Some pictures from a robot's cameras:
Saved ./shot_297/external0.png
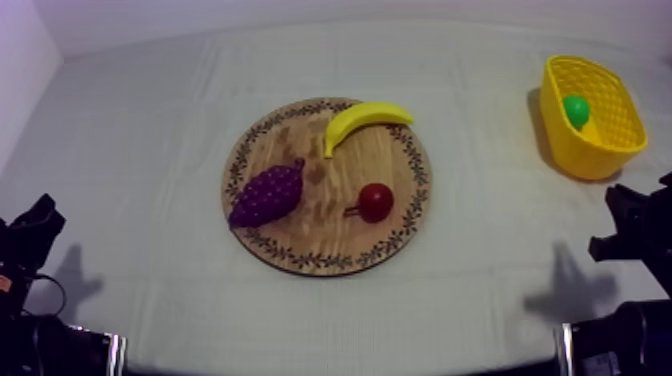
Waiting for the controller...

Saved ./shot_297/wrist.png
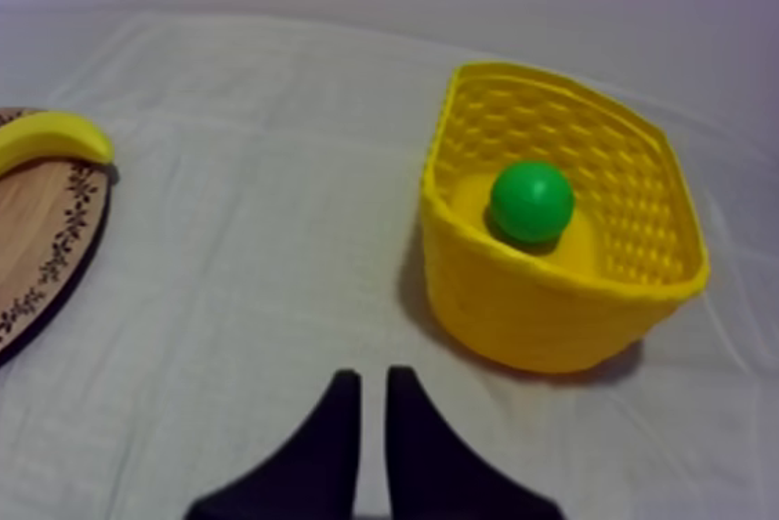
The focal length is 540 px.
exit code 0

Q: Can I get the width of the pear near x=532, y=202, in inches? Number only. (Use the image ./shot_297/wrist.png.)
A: 2.4
